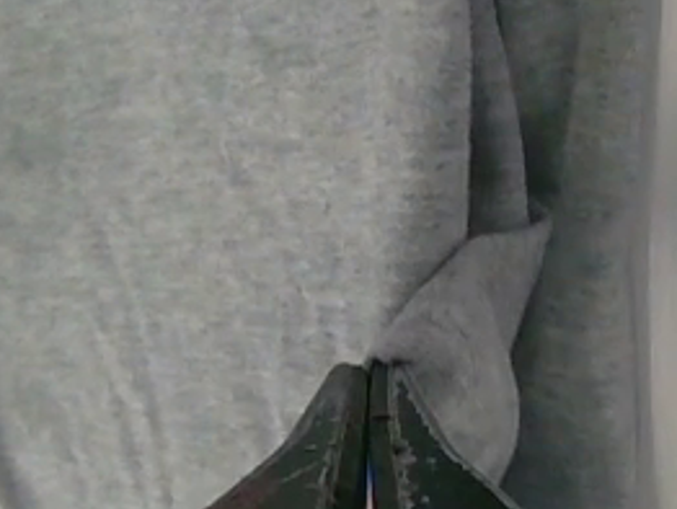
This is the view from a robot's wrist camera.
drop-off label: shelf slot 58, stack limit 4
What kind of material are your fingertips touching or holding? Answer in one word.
Fabric

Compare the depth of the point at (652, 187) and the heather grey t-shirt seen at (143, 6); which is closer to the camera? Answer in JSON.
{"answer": "point at (652, 187)"}

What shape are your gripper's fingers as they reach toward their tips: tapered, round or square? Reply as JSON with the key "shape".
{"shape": "tapered"}

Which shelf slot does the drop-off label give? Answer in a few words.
Shelf slot 58

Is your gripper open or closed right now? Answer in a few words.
Closed, or nearly so

